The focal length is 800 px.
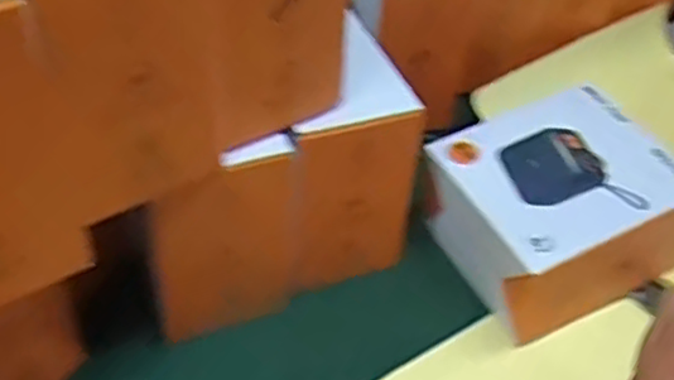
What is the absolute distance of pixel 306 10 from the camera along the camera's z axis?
30.9cm

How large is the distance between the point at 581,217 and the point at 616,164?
4.0 cm

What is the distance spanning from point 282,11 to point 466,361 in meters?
0.20

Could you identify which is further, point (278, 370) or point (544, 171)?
point (278, 370)

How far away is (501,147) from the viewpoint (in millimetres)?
420

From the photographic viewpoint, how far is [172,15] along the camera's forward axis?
0.876 feet

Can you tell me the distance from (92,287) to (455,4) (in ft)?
0.82

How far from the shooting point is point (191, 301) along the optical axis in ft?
1.23

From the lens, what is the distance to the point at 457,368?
0.39m

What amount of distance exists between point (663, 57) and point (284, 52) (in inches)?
14.34

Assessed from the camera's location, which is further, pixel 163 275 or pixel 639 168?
pixel 639 168

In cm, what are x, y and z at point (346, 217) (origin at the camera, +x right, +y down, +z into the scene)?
(0.5, 1.4, 40.1)

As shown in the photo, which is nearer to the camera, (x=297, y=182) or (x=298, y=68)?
(x=298, y=68)

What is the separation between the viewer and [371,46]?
1.293ft

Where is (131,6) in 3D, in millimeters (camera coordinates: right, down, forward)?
(-63, -57, 250)

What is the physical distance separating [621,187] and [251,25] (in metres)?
0.21

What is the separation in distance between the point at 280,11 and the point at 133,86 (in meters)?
0.06

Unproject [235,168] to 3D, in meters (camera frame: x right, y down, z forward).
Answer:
(-0.042, -0.009, 0.331)

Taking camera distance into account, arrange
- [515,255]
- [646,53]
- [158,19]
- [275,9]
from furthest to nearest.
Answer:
[646,53] → [515,255] → [275,9] → [158,19]

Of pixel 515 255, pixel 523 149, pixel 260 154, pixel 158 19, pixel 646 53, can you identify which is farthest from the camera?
pixel 646 53

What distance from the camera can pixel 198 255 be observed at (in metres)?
0.35

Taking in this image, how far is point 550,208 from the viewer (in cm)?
38.9

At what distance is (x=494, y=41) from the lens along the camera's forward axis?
0.51 meters
